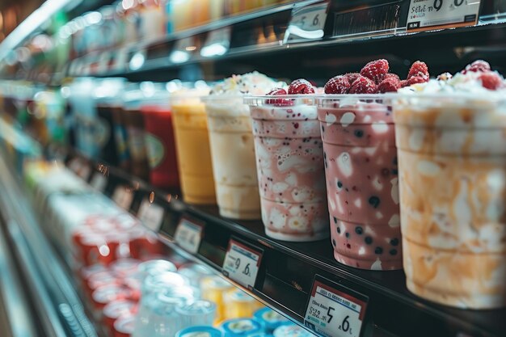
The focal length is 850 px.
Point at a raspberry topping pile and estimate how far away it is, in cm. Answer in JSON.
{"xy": [376, 79], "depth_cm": 63.8}
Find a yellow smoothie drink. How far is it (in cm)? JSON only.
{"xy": [235, 145], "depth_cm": 77.5}
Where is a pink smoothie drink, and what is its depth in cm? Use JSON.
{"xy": [362, 180], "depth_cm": 61.5}
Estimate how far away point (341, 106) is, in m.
0.611
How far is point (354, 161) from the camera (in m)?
0.615
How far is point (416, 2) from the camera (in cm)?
64.6
